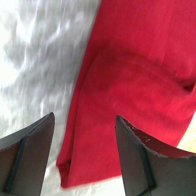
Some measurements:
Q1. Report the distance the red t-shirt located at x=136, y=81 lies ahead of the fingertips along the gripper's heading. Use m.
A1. roughly 0.063 m

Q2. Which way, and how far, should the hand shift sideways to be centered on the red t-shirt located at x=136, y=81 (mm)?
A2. 63 mm right

